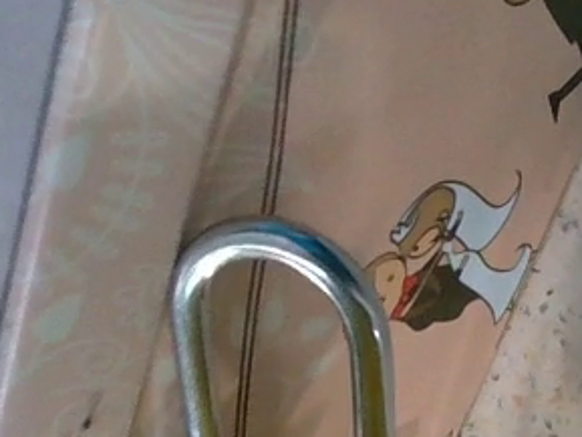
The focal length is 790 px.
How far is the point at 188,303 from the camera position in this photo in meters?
0.082

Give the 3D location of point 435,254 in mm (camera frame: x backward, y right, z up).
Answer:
(-108, 20, -5)

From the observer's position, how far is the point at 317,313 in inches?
3.85

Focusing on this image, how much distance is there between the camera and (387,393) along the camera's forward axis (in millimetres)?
84

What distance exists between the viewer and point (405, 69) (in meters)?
0.089

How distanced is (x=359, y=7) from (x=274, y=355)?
0.042m

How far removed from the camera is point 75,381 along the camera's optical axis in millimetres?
80

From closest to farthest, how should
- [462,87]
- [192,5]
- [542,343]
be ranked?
1. [192,5]
2. [462,87]
3. [542,343]

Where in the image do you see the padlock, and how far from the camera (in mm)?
(280,238), 81 mm

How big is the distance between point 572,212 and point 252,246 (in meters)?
0.065

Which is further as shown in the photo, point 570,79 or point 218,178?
point 570,79

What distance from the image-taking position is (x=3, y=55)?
3.10 inches

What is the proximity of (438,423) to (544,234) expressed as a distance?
0.037 m

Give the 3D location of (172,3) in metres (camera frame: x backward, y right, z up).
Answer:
(-0.069, -0.010, 0.018)

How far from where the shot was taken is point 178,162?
0.076 metres

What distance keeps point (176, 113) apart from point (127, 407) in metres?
0.032

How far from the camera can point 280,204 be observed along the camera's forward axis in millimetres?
87

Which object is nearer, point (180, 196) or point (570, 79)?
point (180, 196)
